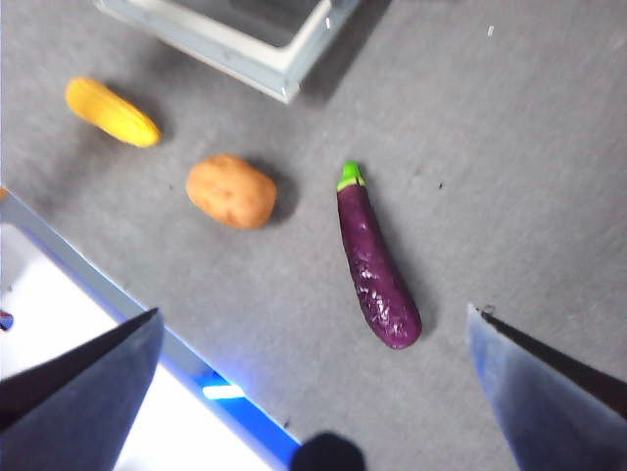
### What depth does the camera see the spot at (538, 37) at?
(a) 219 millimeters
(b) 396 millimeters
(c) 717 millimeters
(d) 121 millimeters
b

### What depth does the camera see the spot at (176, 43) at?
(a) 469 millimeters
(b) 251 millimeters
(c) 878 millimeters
a

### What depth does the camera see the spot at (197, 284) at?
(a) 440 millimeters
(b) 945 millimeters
a

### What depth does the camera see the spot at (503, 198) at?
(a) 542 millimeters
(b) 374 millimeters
b

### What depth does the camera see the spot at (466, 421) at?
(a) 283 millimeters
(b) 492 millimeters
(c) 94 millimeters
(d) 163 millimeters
c

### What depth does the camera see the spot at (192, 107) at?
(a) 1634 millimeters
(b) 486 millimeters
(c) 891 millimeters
b

